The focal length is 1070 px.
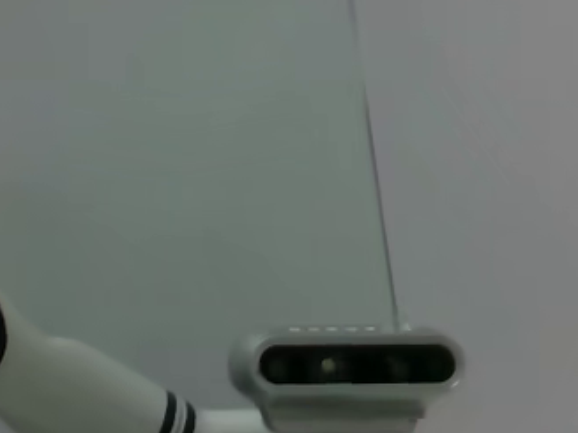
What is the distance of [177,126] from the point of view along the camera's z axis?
2.515ft

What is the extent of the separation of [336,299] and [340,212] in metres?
0.062

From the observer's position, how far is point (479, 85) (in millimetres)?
783

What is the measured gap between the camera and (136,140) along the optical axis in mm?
763

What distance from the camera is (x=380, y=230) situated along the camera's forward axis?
770 mm

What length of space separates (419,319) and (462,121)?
5.69 inches

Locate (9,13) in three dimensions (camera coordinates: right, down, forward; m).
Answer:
(-0.200, -0.146, 0.766)

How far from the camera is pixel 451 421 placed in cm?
78.8

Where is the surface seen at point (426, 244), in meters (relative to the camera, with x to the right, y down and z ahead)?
(0.097, 0.020, 0.772)

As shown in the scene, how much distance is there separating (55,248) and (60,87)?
0.378 feet

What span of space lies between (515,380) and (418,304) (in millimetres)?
87

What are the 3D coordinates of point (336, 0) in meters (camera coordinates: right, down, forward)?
(0.033, -0.153, 0.781)

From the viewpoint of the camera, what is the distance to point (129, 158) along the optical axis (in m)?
0.762

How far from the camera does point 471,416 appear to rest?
0.775 meters

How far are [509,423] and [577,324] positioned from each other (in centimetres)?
8.4

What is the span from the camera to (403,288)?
30.46 inches

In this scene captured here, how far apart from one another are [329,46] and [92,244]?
0.220 m

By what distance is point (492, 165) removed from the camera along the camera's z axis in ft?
2.546
